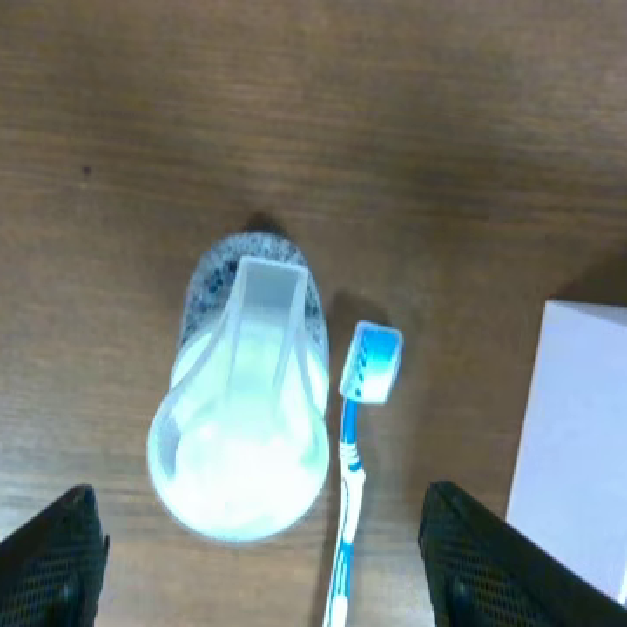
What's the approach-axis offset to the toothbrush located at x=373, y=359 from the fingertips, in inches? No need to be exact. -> 6
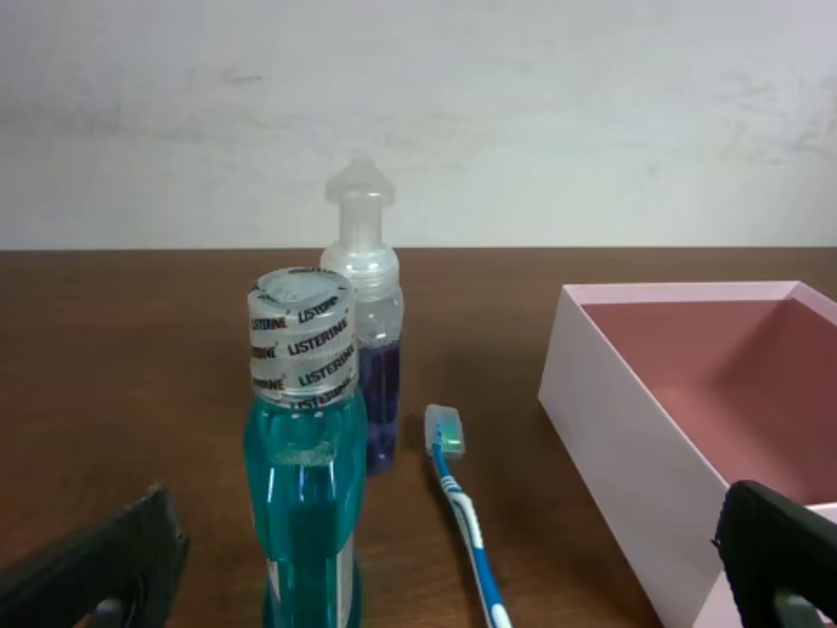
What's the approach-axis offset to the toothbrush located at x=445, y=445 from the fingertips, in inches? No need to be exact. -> 8
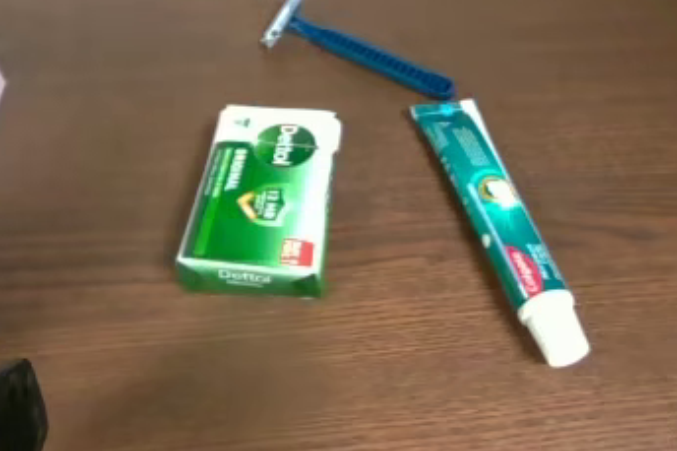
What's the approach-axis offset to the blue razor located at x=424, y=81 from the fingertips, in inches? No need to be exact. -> 10
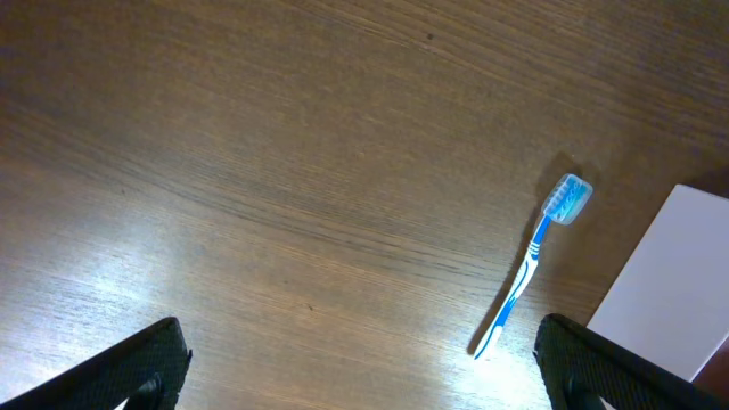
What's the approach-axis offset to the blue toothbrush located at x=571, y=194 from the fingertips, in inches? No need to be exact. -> 7
